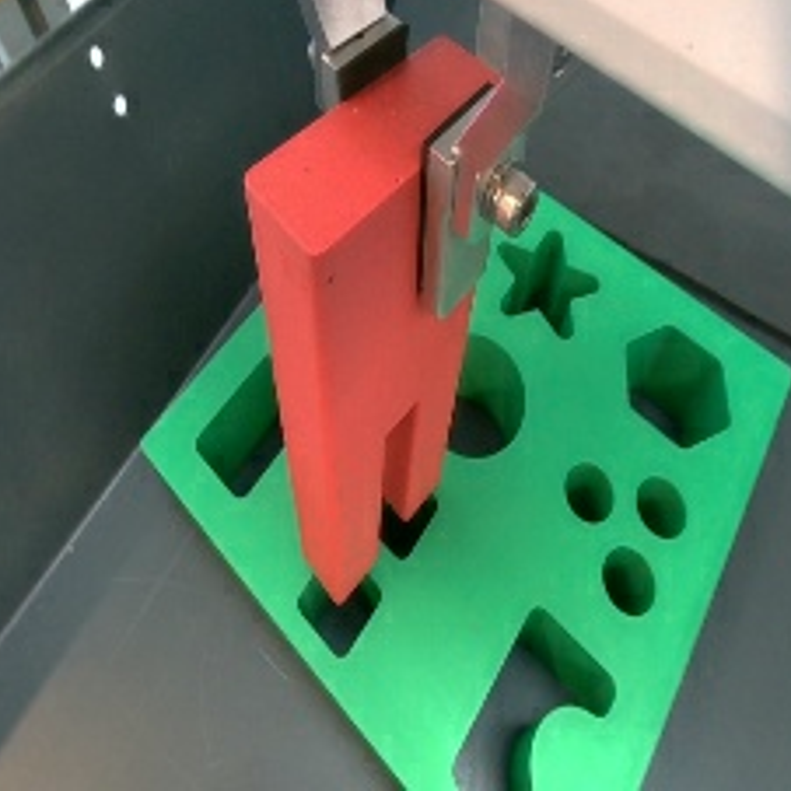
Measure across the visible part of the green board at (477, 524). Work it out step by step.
Real size ~ 24.0 cm
Edge pixels: (308, 661), (726, 326)
Apparent size = sqrt((726 - 308)**2 + (661 - 326)**2) = 536 px
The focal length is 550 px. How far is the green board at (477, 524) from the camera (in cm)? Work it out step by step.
Depth = focal length * real size / apparent size = 550 * 24.0 / 536 = 24.6 cm
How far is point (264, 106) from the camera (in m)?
0.338
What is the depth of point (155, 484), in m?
0.303
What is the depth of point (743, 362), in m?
0.272
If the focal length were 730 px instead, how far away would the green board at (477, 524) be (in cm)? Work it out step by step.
Depth = focal length * real size / apparent size = 730 * 24.0 / 536 = 32.7 cm
